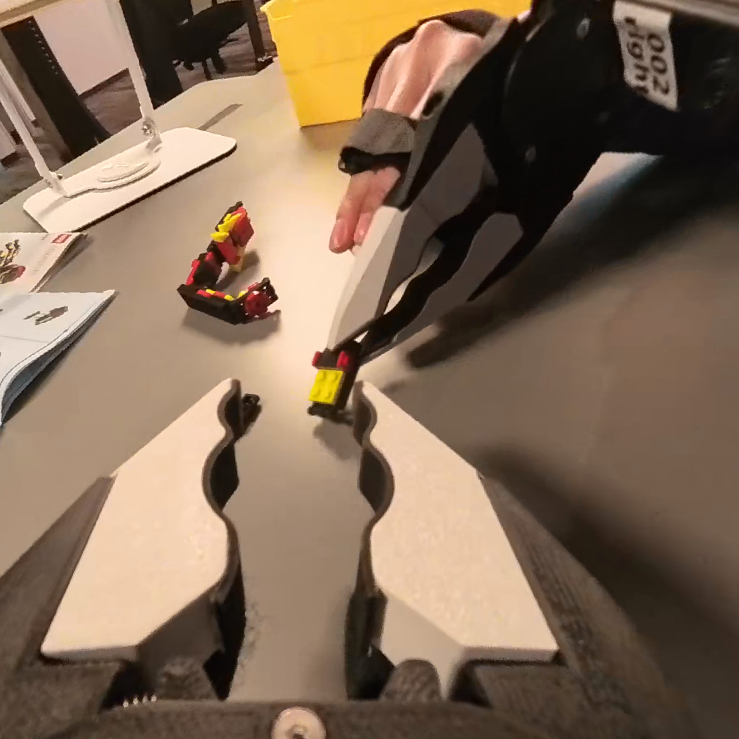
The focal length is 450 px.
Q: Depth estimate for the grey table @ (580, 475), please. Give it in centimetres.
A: About 18.5 centimeters.
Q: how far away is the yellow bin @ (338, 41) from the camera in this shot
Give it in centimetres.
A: About 46.6 centimeters.
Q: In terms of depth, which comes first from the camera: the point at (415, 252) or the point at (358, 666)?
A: The point at (358, 666).
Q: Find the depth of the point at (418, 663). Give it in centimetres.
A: About 5.8 centimeters.
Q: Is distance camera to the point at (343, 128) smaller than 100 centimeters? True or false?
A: True.
